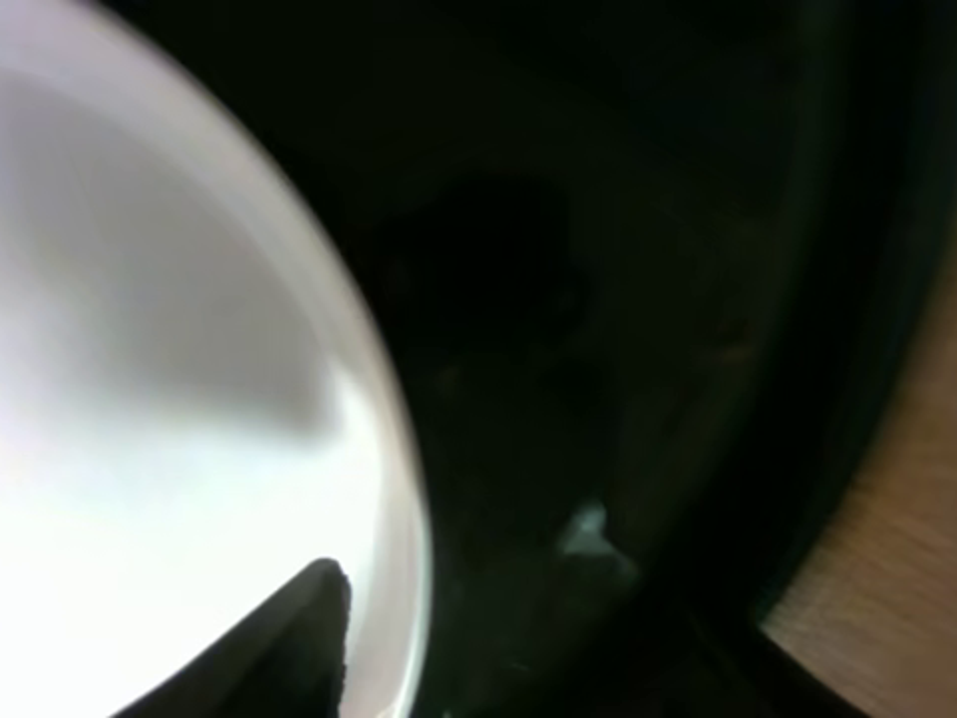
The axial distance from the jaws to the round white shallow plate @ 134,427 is 1.2 in.
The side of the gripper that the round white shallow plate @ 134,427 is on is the left.
